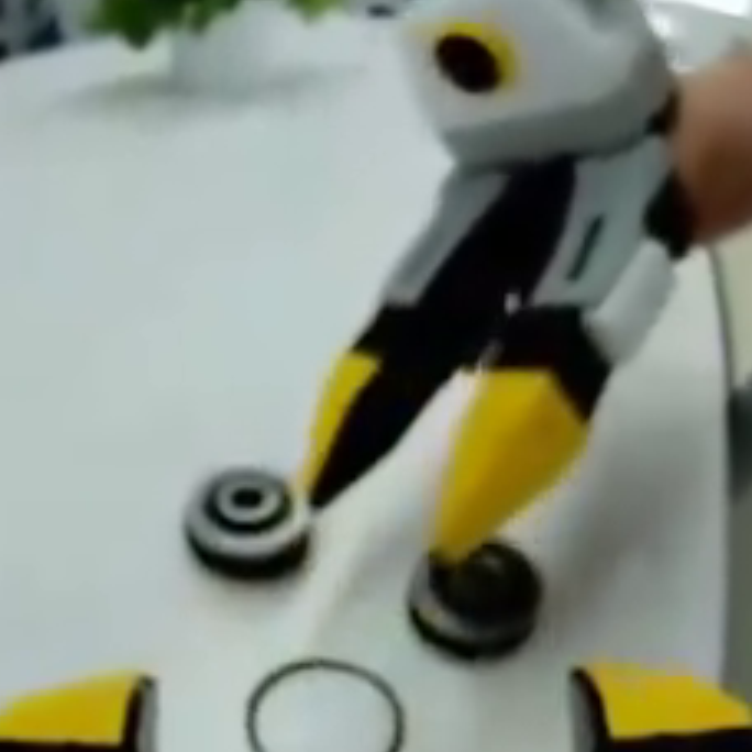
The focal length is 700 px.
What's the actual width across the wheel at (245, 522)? 40mm
